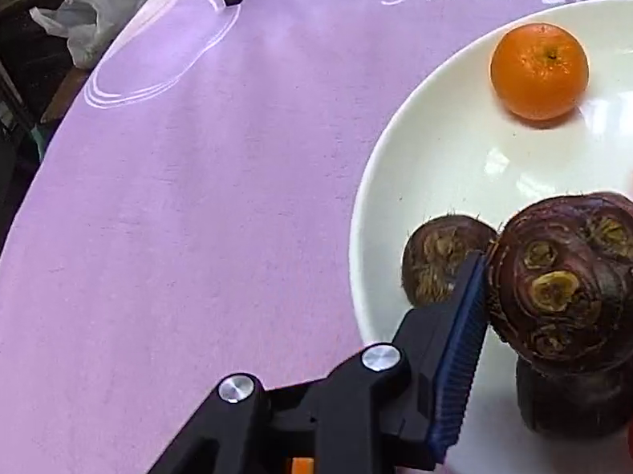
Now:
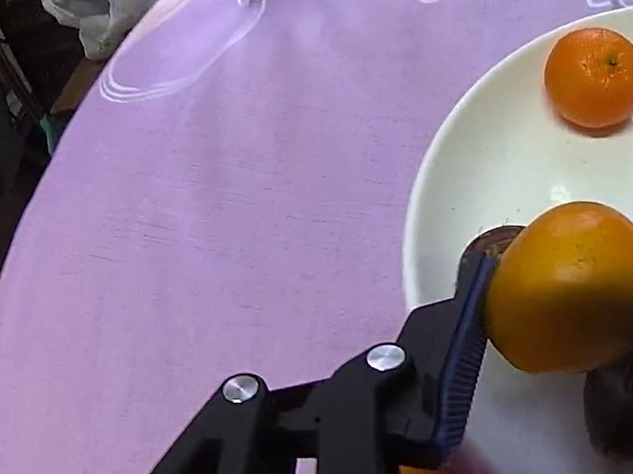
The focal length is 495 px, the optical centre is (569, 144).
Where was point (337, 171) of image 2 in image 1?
[300, 167]
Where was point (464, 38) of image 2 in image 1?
[422, 37]
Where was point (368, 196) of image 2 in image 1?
[328, 190]
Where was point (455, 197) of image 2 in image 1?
[402, 188]
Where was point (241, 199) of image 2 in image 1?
[213, 195]
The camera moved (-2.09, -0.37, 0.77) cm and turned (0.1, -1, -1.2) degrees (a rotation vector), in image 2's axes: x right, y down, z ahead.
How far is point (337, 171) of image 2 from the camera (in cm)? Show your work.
Match in image 1: (300, 167)
Lens distortion: too large to triangulate
Depth by eye ≈ 21.8 cm
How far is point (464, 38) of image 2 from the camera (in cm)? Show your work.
Match in image 1: (422, 37)
Lens distortion: too large to triangulate
Depth by eye ≈ 27.5 cm
